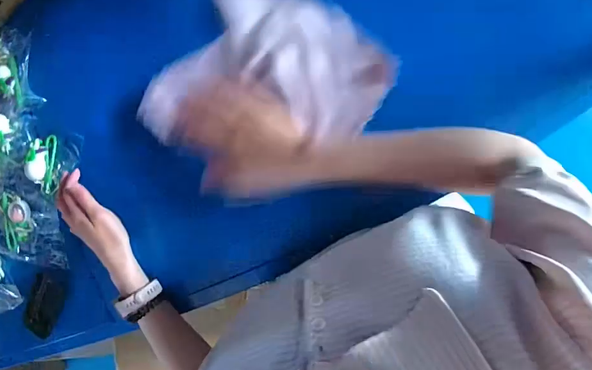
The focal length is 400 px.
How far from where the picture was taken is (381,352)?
20.3 cm

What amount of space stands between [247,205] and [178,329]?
193 mm

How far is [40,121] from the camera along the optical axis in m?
0.467

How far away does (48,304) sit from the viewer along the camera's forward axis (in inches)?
18.14

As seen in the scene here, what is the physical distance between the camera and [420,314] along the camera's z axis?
0.213m

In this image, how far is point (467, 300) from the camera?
205 millimetres

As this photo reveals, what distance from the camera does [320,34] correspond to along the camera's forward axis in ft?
1.366

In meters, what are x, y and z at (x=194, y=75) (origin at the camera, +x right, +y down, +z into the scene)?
(-0.114, -0.125, 0.429)

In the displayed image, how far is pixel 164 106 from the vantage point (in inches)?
17.00

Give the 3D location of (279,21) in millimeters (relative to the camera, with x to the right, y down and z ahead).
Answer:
(-15, -184, 418)

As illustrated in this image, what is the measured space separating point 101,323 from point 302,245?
1.013ft

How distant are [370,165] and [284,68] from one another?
138 millimetres

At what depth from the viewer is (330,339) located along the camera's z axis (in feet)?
0.782

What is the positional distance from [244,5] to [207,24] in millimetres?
49

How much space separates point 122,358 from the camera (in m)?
0.771

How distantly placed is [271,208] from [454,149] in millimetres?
193

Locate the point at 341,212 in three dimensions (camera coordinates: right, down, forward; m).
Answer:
(0.047, 0.028, 0.406)
